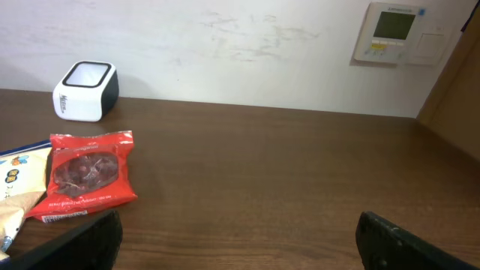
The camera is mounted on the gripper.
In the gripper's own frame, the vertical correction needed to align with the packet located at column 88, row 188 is 10.9cm down.
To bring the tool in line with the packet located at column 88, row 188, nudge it left.
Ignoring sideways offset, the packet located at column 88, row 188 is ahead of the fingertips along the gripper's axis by 16.4cm.
